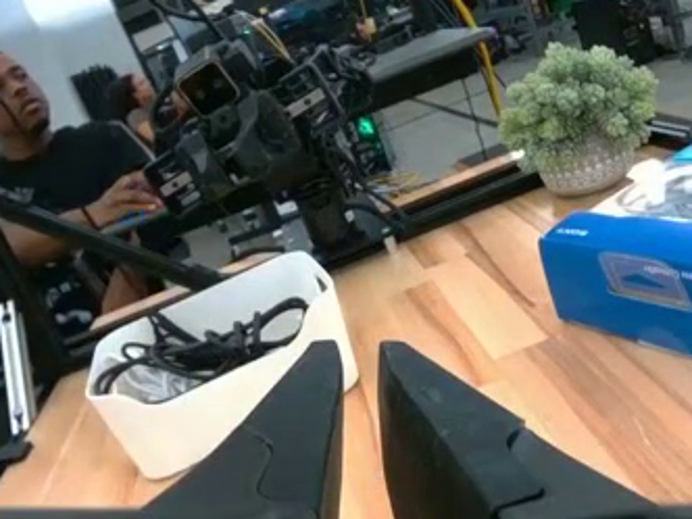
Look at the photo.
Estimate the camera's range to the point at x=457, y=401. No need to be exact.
~8 centimeters
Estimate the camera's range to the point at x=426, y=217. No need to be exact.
~77 centimeters
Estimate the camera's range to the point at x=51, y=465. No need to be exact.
~58 centimeters
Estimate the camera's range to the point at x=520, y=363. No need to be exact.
~46 centimeters
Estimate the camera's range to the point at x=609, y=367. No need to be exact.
~42 centimeters
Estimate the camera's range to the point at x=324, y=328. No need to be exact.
~46 centimeters
